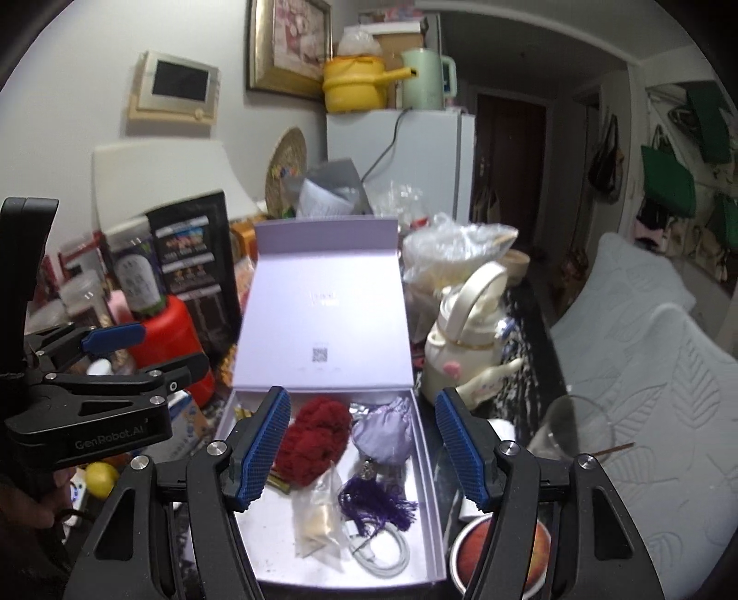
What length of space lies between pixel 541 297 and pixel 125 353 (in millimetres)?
2655

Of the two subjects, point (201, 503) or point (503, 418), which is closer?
point (201, 503)

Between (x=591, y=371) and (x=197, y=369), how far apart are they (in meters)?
0.765

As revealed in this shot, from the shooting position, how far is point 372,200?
67.8cm

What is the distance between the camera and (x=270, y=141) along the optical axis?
0.714 metres

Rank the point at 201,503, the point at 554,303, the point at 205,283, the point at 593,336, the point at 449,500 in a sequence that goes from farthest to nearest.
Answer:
1. the point at 554,303
2. the point at 593,336
3. the point at 205,283
4. the point at 449,500
5. the point at 201,503

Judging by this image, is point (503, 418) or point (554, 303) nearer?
point (503, 418)

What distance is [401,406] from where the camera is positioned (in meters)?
0.289

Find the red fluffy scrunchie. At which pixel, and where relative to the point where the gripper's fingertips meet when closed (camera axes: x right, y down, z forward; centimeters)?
(316, 439), offset (-4.8, 8.9, 13.7)

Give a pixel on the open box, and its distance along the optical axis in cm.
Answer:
(415,469), 28.0 cm

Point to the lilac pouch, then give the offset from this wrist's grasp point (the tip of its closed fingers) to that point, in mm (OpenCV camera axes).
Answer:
(383, 436), offset (19, 80, 126)

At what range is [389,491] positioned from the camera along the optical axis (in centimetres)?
24.9

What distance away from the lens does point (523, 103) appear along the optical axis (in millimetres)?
2343

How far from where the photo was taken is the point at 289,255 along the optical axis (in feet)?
1.429

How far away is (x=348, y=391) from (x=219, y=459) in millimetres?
261

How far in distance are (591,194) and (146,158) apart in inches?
115.21

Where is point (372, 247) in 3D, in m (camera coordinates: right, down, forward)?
(0.015, -0.106, 0.437)

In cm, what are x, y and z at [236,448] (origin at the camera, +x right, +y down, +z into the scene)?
(-4.0, 4.2, 7.6)

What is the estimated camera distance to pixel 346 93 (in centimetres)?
72.4

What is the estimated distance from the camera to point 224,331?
16.44 inches
